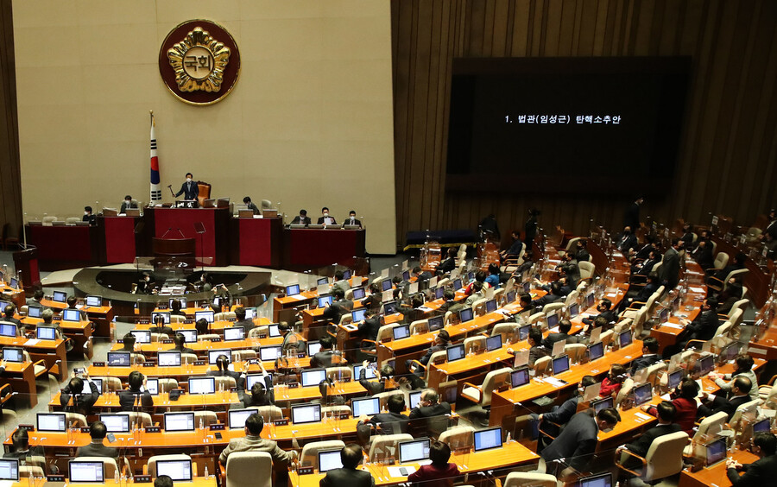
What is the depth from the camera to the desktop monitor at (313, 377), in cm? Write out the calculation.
Edge pixels: (300, 377), (326, 377)
Physical span parallel to the image plane ≈ 33.8 cm
Span in the image = 326 − 300 = 26 px
Focal length ≈ 600 px
Depth = focal length × physical span / span in the image = 600 × 33.8 / 26 = 780.0 cm
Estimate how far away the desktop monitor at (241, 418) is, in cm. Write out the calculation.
Edge pixels: (227, 414), (258, 412)
Physical span parallel to the image plane ≈ 33.7 cm
Span in the image = √((258 − 227)² + (414 − 412)²) = 31 px
Depth = focal length × physical span / span in the image = 600 × 33.7 / 31 = 652.3 cm
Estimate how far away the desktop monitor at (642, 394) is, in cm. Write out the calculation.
Edge pixels: (642, 383), (642, 404)
Physical span parallel to the image plane ≈ 24.0 cm
Span in the image = 404 − 383 = 21 px
Depth = focal length × physical span / span in the image = 600 × 24.0 / 21 = 685.7 cm
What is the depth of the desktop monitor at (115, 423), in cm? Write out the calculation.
Edge pixels: (100, 420), (130, 420)
Physical span parallel to the image plane ≈ 32.3 cm
Span in the image = 130 − 100 = 30 px
Depth = focal length × physical span / span in the image = 600 × 32.3 / 30 = 646.0 cm
